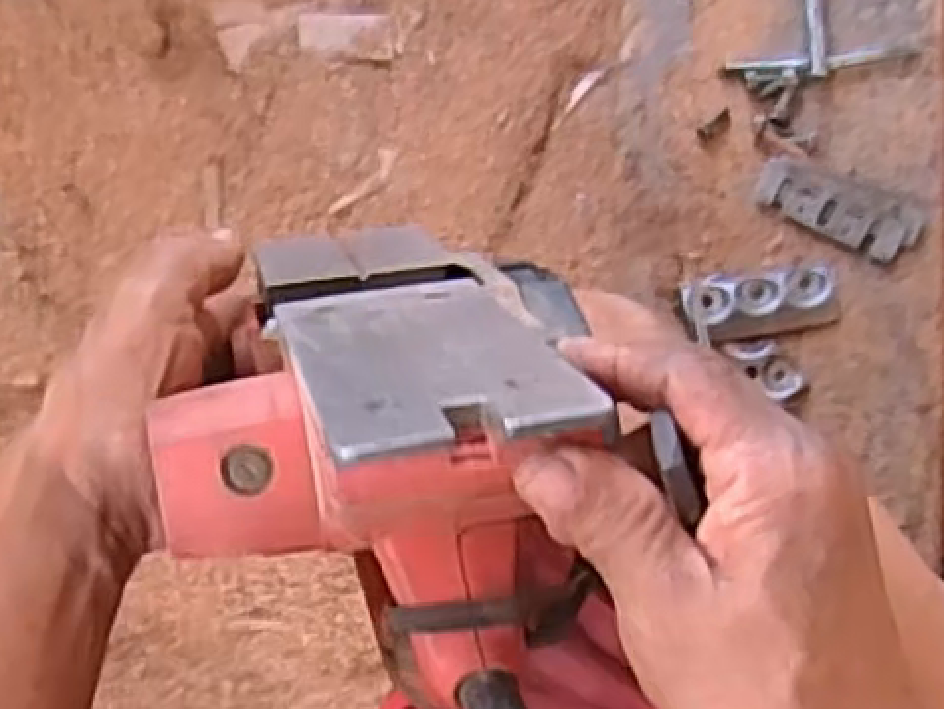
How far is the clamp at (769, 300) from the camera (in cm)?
66.5
